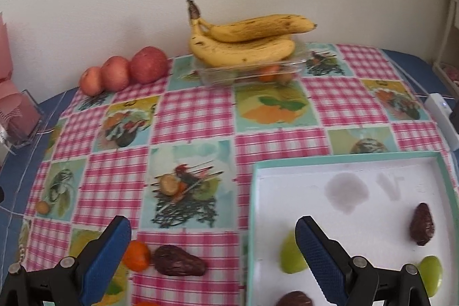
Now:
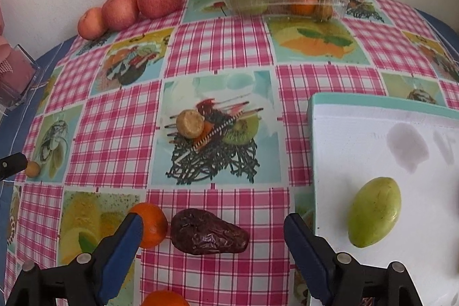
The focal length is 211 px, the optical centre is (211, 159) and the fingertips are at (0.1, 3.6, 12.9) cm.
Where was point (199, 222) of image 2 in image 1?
[172, 253]
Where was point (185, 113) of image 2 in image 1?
[165, 177]
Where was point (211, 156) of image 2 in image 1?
[183, 208]
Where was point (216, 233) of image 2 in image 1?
[183, 261]
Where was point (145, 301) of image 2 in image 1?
out of view
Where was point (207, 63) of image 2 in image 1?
[183, 133]
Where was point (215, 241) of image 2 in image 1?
[183, 267]
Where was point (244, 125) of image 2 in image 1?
[207, 185]
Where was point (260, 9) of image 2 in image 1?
[229, 81]
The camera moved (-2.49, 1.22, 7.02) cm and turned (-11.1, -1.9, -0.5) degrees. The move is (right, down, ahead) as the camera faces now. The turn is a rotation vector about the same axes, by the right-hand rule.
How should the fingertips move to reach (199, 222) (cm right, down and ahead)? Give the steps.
Match in image 1: (172, 253)
Lens distortion: too large to triangulate
Depth by eye ≈ 13.7 cm
Right of the camera = (x - centre x) * depth / focal length = (199 - 211) * 13.7 / 211 = -0.8 cm
Down from the camera = (y - centre y) * depth / focal length = (222 - 159) * 13.7 / 211 = 4.1 cm
Offset = (right, down, depth) - fingertips = (-0.8, 4.1, 13.7) - (0.1, 3.6, 12.9) = (-0.9, 0.5, 0.8) cm
Between the fingers? maybe
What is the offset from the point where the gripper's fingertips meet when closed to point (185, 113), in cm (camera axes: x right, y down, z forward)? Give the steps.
Match in image 1: (165, 177)
Lens distortion: small
Corrected for the turn = (165, 177) rotated by (11.1, 1.9, 0.5) degrees = (172, 136)
Shift in y = 136 - 113 = 23 px
Pixels from centre = 136 - 159 = -23 px
Depth = (focal length * move down - pixels from centre * move ahead) / shift = (211 * 1.22 - (-23) * 7.02) / 23 = (257.42 - (-161.46)) / 23 = 418.88 / 23 = 18.2 cm
Right of the camera = (x - centre x) * depth / focal length = (185 - 211) * 18.2 / 211 = -2.2 cm
Down from the camera = (y - centre y) * depth / focal length = (113 - 159) * 18.2 / 211 = -4.0 cm
Offset = (right, down, depth) - fingertips = (-2.2, -4.0, 18.2) - (0.1, 3.6, 12.9) = (-2.3, -7.6, 5.3) cm
Between the fingers? no
